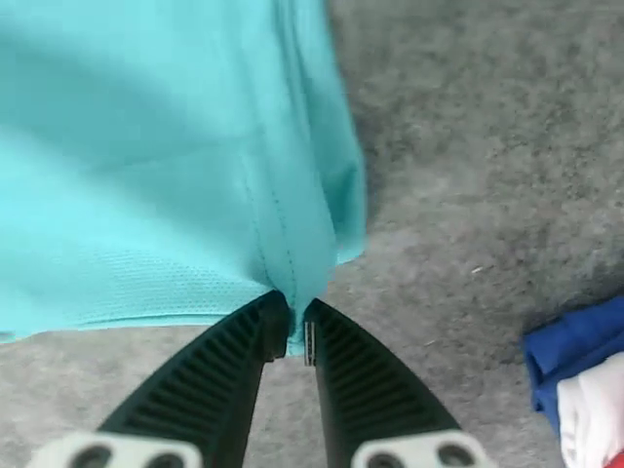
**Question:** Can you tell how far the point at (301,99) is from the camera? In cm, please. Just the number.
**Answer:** 13

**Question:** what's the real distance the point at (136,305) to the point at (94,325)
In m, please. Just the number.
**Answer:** 0.03

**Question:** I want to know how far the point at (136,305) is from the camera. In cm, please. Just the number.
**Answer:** 17

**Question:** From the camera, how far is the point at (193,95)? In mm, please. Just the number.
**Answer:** 135

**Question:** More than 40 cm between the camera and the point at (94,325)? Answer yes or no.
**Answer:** No.

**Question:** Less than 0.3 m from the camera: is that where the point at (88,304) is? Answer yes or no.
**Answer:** Yes.

